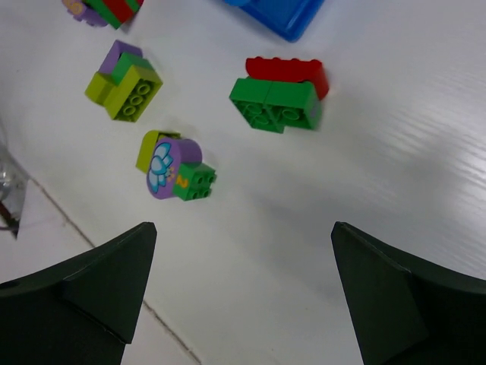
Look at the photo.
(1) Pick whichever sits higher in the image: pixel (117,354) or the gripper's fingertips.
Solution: the gripper's fingertips
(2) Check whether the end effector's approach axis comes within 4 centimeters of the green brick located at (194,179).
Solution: no
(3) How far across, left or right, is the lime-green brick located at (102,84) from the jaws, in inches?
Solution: left 5.9 inches
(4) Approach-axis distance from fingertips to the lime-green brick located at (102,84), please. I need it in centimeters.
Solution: 20.6 centimeters
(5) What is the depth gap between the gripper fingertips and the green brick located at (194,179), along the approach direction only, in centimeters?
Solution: 10.4 centimeters
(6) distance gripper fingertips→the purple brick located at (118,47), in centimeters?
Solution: 27.1 centimeters
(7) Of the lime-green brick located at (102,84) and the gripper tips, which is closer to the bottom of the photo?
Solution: the gripper tips
